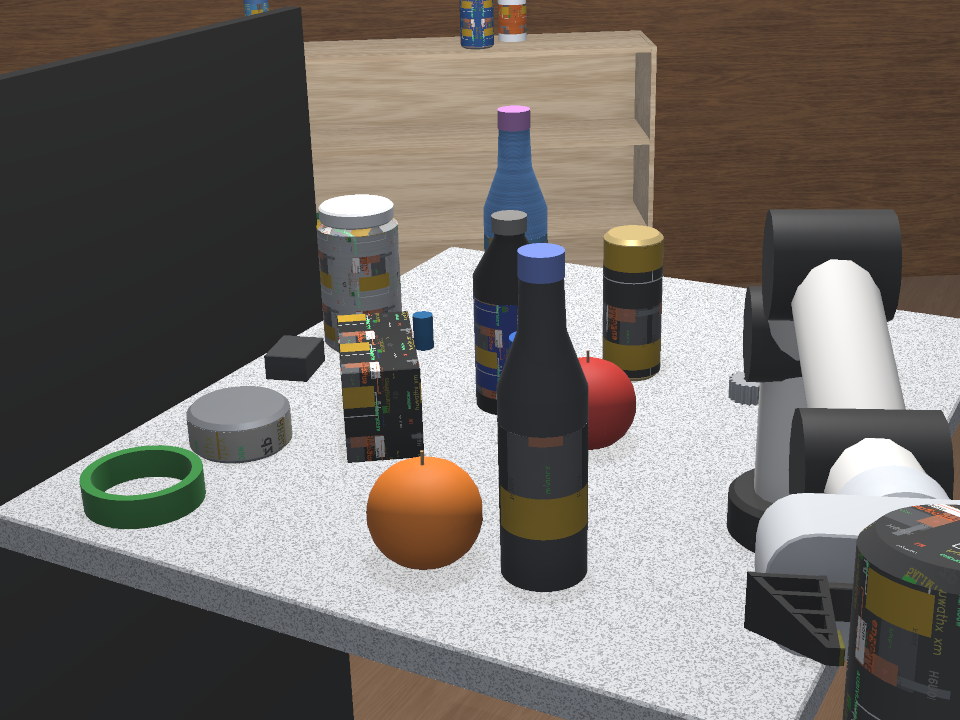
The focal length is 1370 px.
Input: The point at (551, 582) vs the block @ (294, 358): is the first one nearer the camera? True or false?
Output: true
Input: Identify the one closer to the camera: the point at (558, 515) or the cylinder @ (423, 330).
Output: the point at (558, 515)
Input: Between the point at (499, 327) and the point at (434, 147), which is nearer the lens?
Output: the point at (499, 327)
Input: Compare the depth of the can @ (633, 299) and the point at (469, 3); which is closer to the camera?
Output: the can @ (633, 299)
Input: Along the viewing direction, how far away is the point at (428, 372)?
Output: 1.27 m
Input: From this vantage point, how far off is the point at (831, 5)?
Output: 3.83 m
